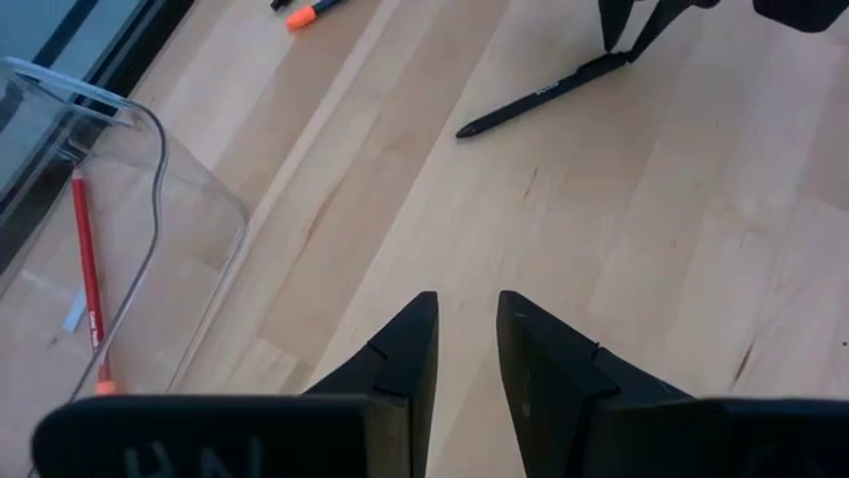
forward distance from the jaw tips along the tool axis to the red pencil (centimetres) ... 21.4
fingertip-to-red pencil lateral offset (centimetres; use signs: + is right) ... -27.2
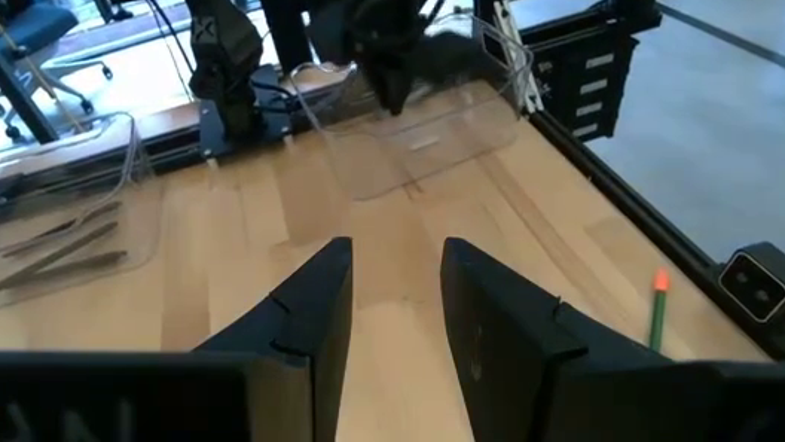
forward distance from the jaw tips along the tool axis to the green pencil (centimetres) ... 27.4
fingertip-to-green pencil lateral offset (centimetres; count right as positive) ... +26.2
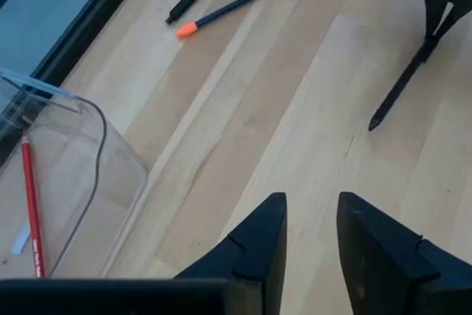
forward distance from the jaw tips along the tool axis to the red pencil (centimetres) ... 23.7
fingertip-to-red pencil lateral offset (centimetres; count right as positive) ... -26.6
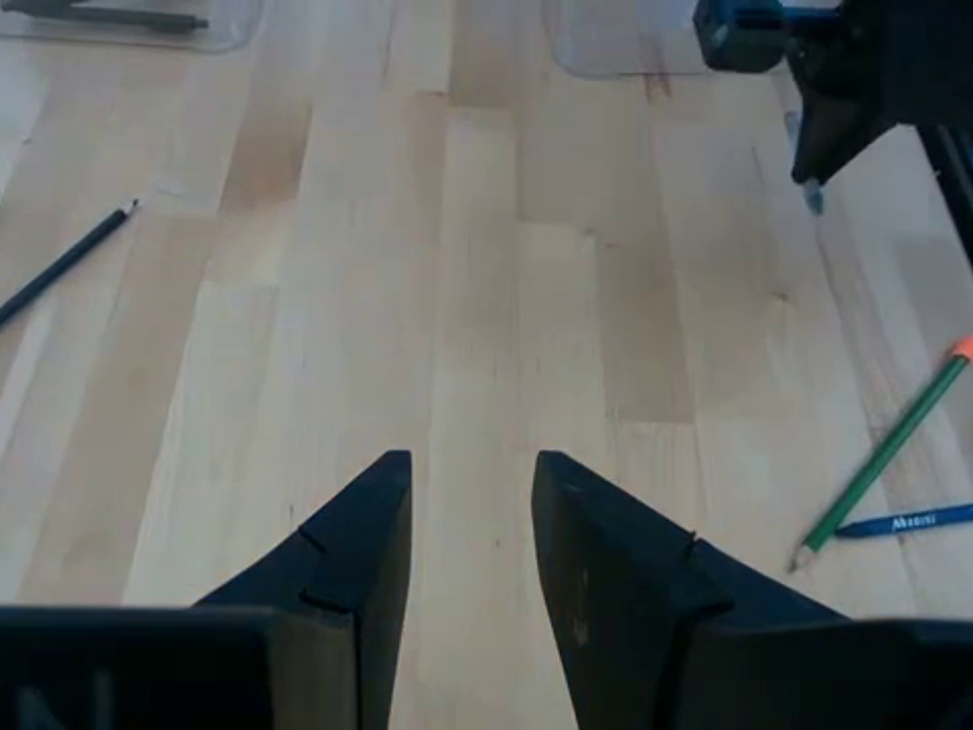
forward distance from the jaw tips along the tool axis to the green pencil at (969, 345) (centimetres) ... 25.7
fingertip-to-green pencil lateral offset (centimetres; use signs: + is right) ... +30.5
